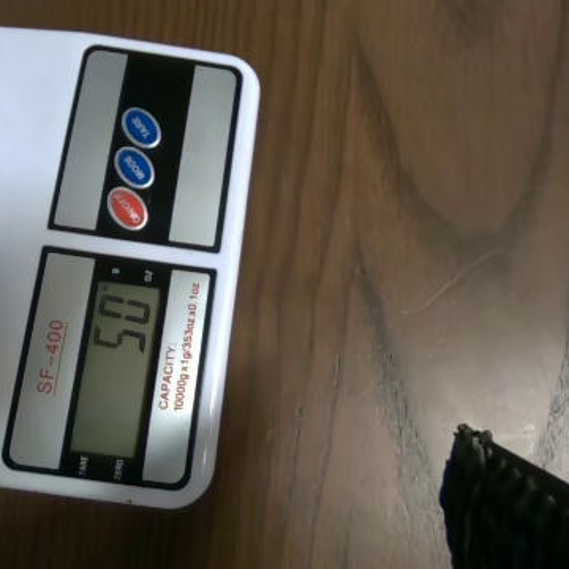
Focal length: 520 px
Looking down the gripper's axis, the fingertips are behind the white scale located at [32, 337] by 0.064 m.
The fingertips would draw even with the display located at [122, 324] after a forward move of 0.067 m.
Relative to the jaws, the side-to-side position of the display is 0.026 m to the left.
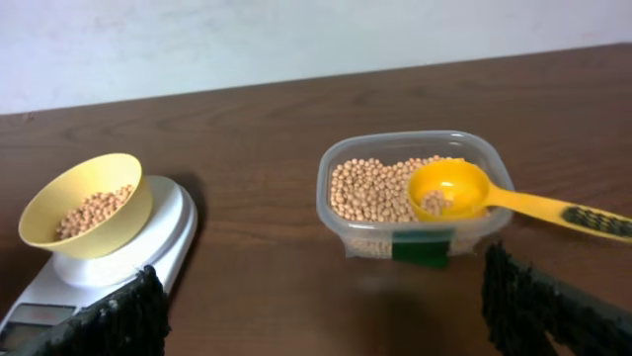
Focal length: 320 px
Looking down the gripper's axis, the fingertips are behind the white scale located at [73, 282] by 0.160 m.
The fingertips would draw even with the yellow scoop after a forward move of 0.183 m.
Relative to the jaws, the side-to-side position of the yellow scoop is 0.121 m to the right.
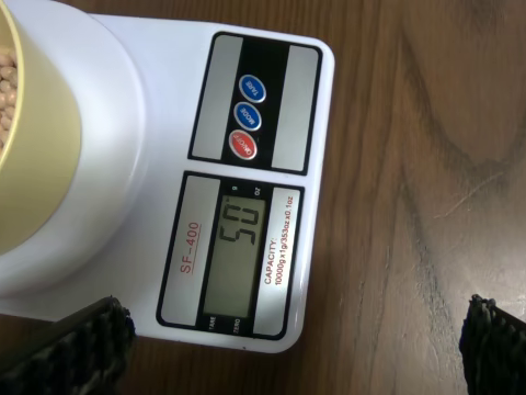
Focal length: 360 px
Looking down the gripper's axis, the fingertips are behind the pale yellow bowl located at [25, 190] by 0.034 m.
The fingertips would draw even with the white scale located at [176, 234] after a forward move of 0.064 m.
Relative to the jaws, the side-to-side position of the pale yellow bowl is 0.089 m to the left.
